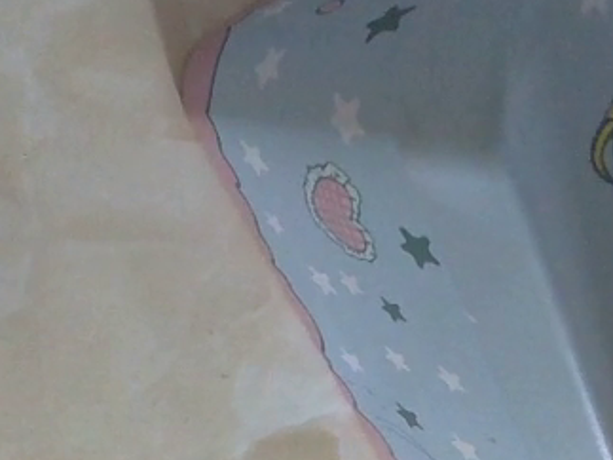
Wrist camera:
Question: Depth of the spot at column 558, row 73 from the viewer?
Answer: 7.5 centimetres

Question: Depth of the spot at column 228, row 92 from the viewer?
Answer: 11.9 centimetres

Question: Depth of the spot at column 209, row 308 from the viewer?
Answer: 14.4 centimetres

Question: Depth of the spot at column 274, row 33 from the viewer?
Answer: 11.3 centimetres

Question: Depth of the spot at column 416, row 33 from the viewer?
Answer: 8.4 centimetres

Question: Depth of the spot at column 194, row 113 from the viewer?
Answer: 13.2 centimetres

